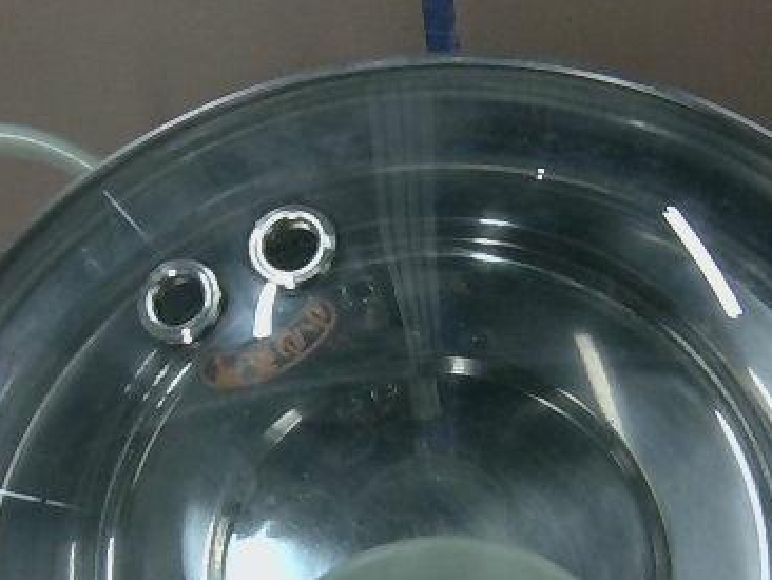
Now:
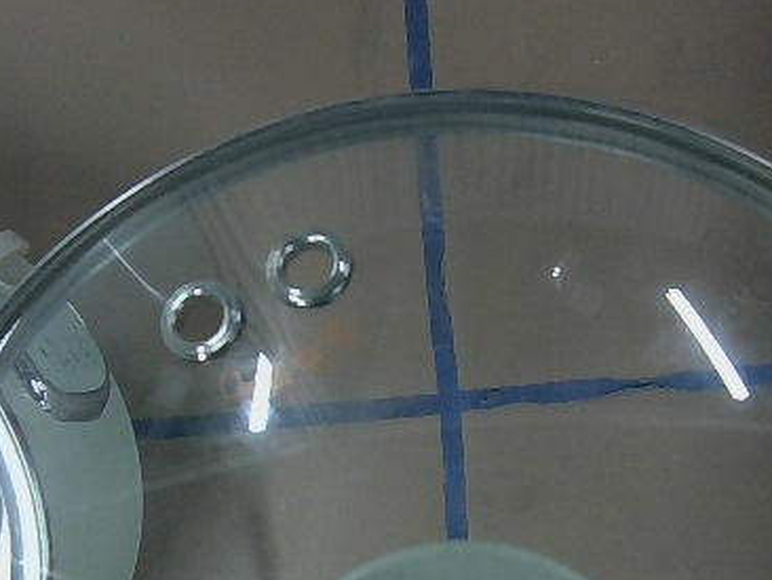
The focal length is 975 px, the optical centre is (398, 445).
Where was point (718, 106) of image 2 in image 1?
out of view
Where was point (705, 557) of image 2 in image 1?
out of view
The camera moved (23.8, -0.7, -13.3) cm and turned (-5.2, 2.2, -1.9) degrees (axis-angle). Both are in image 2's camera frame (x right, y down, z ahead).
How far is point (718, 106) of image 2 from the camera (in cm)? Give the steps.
Same point in image 1: out of view, so can't triangulate
Depth by eye ~ 43.1 cm
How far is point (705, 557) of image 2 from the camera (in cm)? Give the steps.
Same point in image 1: out of view, so can't triangulate
Depth by eye ~ 46.5 cm
